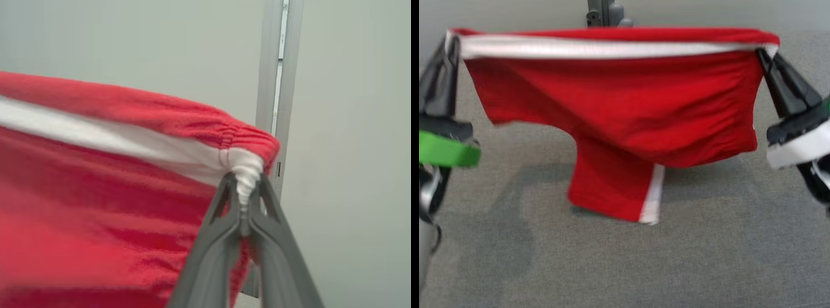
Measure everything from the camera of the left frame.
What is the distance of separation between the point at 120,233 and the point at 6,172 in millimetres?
81

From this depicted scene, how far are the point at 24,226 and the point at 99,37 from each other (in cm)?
59.5

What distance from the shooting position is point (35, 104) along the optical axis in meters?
0.16

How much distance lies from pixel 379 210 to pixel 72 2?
30.38 inches

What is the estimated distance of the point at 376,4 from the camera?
417 millimetres

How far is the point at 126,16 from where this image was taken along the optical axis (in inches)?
24.81

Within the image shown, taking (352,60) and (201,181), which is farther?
(352,60)

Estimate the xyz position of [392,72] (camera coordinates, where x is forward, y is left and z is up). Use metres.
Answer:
(0.428, -0.292, 0.127)

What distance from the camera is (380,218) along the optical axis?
49.3 centimetres

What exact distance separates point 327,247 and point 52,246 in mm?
524

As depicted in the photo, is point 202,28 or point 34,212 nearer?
point 34,212

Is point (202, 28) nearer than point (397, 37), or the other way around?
point (397, 37)

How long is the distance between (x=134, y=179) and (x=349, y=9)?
0.45m

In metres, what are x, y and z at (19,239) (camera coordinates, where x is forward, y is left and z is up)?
(0.169, 0.102, -0.047)

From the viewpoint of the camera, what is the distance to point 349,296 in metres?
0.56

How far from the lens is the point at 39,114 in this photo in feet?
0.51

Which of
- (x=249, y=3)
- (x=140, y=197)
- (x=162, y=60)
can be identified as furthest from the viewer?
(x=162, y=60)

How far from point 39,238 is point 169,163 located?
95mm

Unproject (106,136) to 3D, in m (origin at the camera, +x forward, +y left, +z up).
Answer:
(0.137, 0.044, 0.008)

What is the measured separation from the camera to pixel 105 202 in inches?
6.13

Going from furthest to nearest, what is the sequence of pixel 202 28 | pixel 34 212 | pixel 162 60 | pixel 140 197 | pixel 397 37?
pixel 162 60 → pixel 202 28 → pixel 397 37 → pixel 34 212 → pixel 140 197

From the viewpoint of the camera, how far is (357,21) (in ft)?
1.42

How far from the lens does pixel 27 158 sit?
17.1cm
